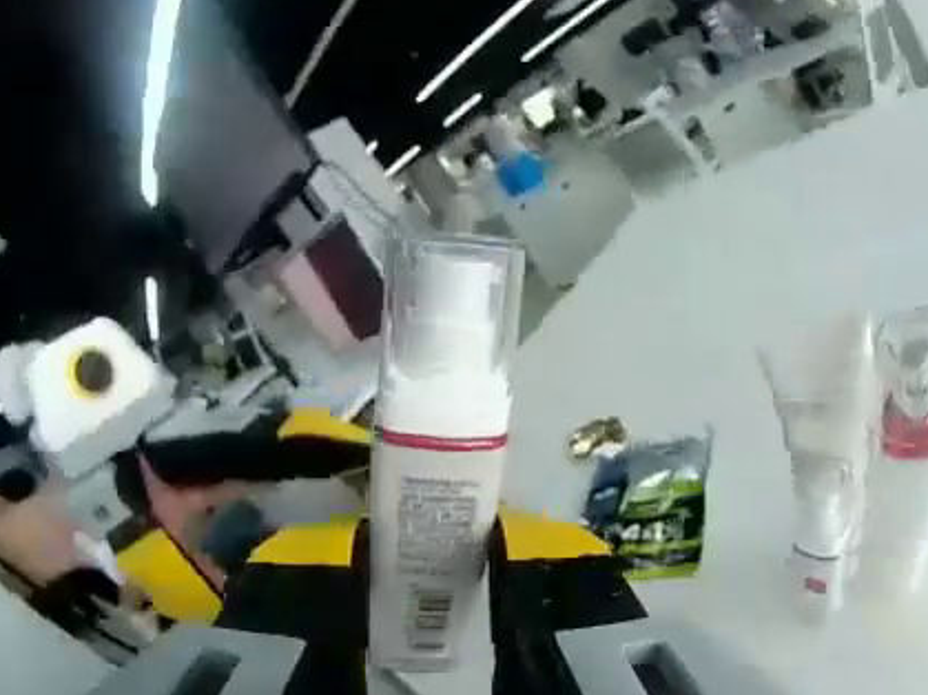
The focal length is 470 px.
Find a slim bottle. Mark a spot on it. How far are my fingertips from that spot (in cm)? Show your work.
Where the fingertips would meet: pixel (468, 503), depth ≈ 12.8 cm
Slim bottle: pixel (452, 286), depth ≈ 8.8 cm
Ahead = object depth − fingertip depth = 8.8 − 12.8 = -4.0 cm
Right of the fingertips ≈ -0.7 cm
Down from the fingertips ≈ -6.0 cm
Straight-line distance = √(ahead² + right² + down²) = √((-4.0)² + (-0.7)² + (-6.0)²) = 7.2 cm
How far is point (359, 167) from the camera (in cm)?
497.1
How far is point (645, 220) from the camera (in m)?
1.032
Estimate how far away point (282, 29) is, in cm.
298.4
